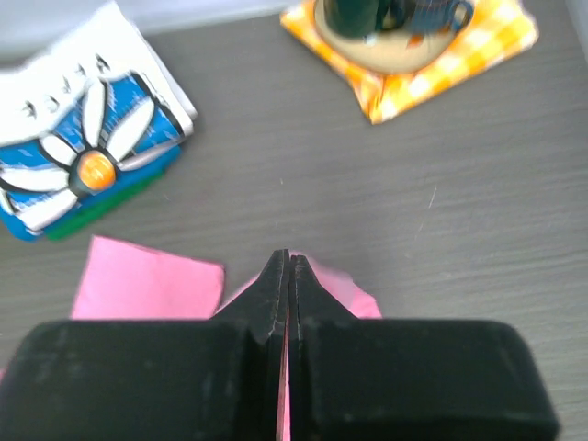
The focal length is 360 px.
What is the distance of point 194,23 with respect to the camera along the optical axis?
0.532m

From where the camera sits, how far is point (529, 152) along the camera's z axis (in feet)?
1.470

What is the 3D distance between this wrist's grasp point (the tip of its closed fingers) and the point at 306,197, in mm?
312

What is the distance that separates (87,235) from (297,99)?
332mm

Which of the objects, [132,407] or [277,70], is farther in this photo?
[277,70]

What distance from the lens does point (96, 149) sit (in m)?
0.408

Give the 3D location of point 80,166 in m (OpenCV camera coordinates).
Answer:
(-0.244, -0.061, 0.406)

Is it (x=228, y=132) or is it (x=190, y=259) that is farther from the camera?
(x=228, y=132)

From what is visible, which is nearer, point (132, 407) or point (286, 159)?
point (132, 407)

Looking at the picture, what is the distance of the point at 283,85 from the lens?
19.52 inches

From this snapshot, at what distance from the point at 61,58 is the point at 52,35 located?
15.0 cm

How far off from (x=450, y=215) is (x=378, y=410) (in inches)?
17.63

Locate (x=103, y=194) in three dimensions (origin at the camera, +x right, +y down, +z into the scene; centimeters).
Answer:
(-23.0, -3.1, 42.8)

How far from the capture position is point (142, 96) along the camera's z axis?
42.8 centimetres

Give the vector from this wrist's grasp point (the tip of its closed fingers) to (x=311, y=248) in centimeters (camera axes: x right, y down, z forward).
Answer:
(2.3, 1.7, 29.3)

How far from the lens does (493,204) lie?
0.437 m

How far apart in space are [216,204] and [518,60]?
446mm

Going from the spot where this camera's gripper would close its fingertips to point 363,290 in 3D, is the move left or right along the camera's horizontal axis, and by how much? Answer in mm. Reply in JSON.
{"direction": "right", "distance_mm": 83}

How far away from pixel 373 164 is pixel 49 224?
39.9 cm

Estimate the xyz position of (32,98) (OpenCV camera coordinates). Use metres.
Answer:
(-0.326, -0.150, 0.441)

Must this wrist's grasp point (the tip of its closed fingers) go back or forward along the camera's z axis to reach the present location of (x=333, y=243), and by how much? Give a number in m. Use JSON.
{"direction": "forward", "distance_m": 0.292}

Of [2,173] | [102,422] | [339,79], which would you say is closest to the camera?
[102,422]

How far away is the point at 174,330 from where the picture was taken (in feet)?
0.112

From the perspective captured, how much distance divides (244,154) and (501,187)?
0.326 meters

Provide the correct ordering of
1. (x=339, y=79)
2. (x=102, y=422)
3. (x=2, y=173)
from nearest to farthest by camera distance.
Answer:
(x=102, y=422)
(x=2, y=173)
(x=339, y=79)

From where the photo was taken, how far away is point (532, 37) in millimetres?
457

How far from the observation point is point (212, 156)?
18.92 inches
